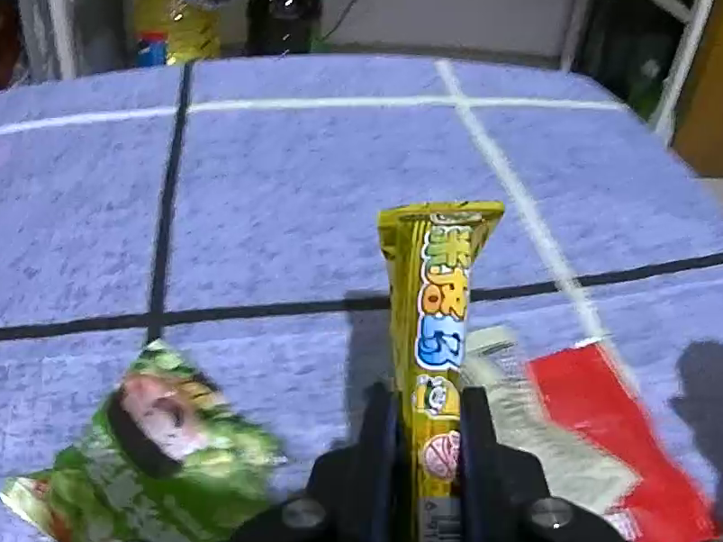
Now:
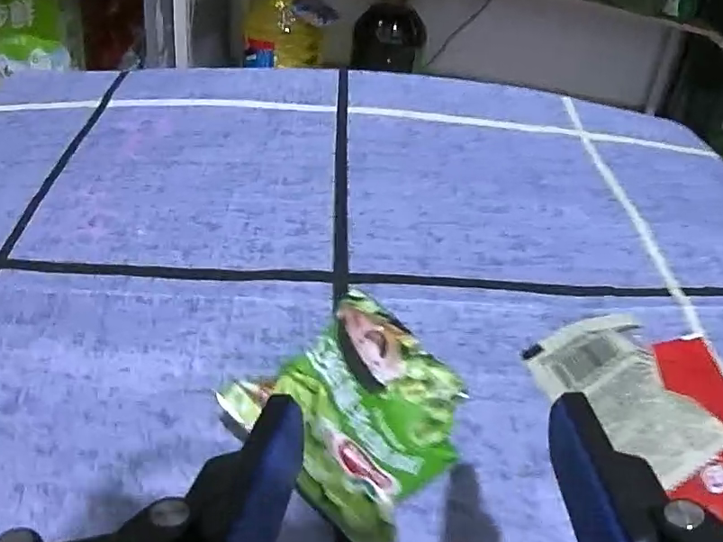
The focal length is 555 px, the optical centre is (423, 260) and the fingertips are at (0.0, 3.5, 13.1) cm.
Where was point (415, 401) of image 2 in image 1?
[220, 476]
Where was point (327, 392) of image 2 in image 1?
[94, 492]
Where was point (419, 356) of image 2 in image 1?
[223, 419]
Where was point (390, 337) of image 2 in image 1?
[185, 402]
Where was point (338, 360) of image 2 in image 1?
[109, 449]
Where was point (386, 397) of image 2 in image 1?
[183, 476]
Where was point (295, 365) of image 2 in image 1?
[67, 459]
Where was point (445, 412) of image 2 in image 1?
[254, 486]
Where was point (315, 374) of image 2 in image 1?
[82, 469]
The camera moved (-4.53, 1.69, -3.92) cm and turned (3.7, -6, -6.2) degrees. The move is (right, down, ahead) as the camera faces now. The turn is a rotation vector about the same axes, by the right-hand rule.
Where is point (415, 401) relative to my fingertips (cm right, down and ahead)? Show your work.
Match in image 1: (220, 476)
Lens distortion: too large to triangulate
Depth by eye ≈ 17.3 cm
Right of the camera = (x - centre x) × depth / focal length = (415 - 423) × 17.3 / 555 = -0.2 cm
Down from the camera = (y - centre y) × depth / focal length = (401 - 260) × 17.3 / 555 = 4.4 cm
Offset = (right, down, depth) - fingertips = (-0.2, 4.4, 17.3) - (0.0, 3.5, 13.1) = (-0.2, 0.9, 4.2) cm
Between the fingers? no
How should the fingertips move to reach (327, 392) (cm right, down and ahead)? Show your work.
Match in image 1: (94, 492)
Lens distortion: too large to triangulate
Depth by eye ≈ 15.7 cm
Right of the camera ≈ -2.8 cm
Down from the camera ≈ 3.9 cm
Offset = (right, down, depth) - fingertips = (-2.8, 3.9, 15.7) - (0.0, 3.5, 13.1) = (-2.8, 0.4, 2.6) cm
Between the fingers? no
